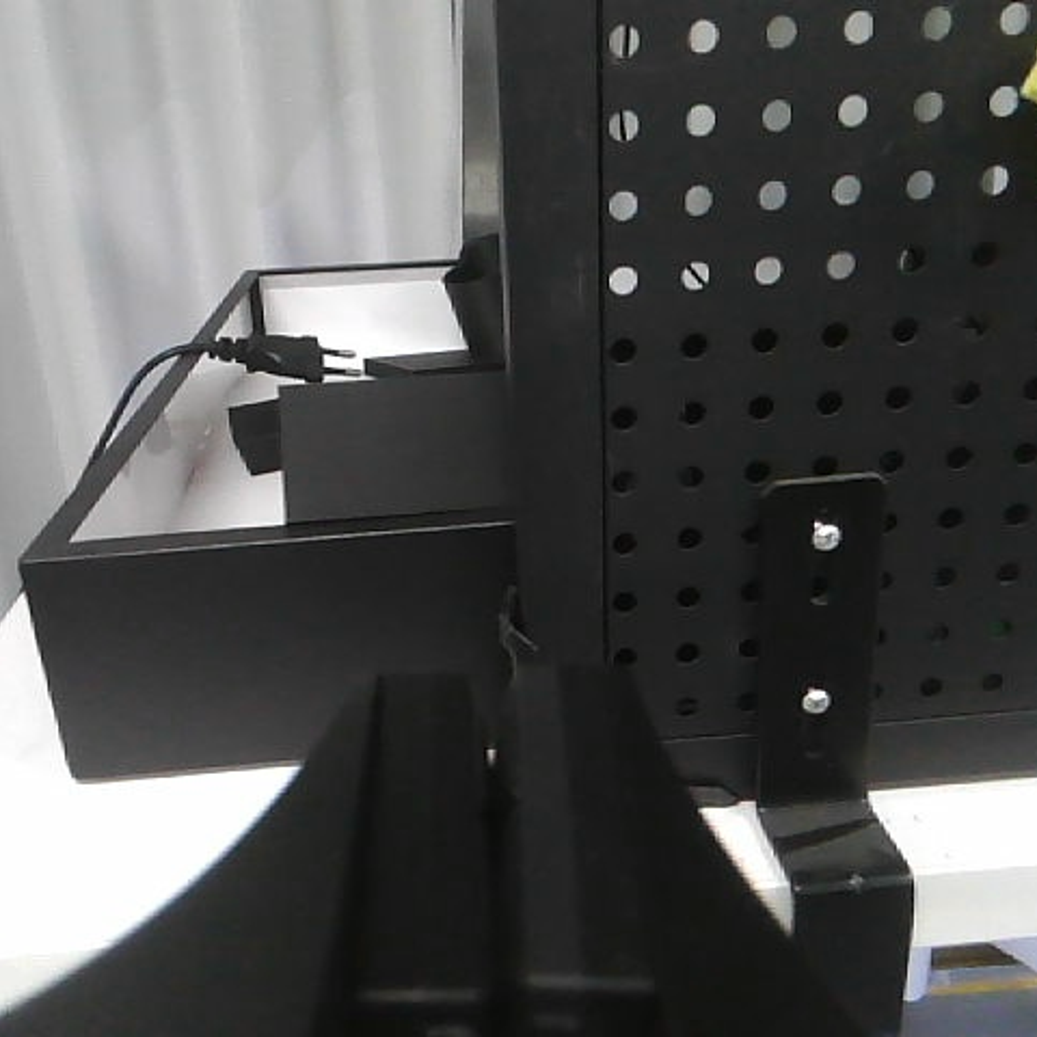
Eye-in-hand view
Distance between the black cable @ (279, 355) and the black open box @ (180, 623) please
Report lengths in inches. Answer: Estimated: 8.3 in.
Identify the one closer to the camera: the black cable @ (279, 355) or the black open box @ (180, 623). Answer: The nearer one is the black open box.
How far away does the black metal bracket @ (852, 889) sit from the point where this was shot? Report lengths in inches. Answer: 10.1 in from the camera.
